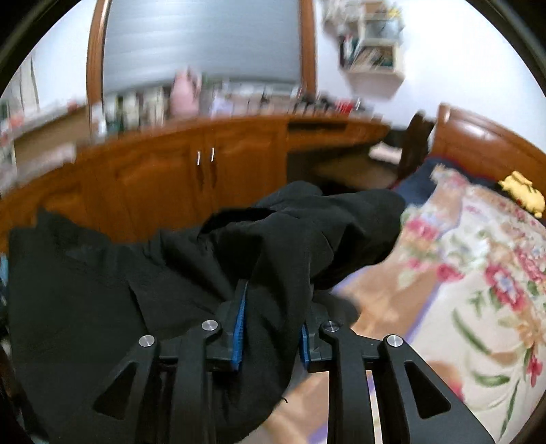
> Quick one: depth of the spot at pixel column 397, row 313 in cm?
18.5
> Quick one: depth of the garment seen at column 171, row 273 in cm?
17.3
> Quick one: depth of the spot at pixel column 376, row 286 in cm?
22.3
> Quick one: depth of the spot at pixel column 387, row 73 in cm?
112.3
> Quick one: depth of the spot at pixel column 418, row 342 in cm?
14.9
